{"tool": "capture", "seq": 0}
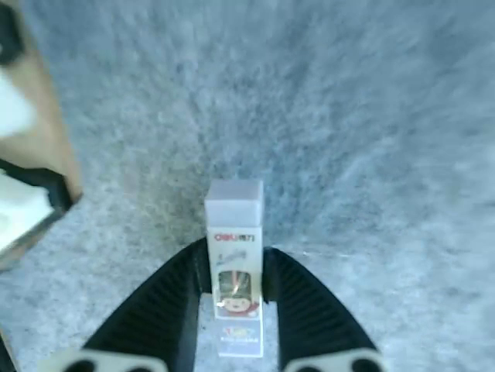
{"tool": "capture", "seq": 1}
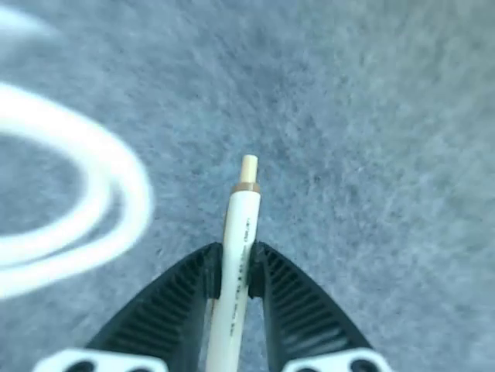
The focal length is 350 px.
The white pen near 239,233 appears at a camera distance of 12.1 cm.
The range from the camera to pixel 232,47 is 15.5 cm.
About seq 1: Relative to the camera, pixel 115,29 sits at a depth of 16.1 cm.
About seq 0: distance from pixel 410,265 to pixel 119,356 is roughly 11.3 cm
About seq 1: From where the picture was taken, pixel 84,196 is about 15.3 cm away.
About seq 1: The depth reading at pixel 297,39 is 15.3 cm.
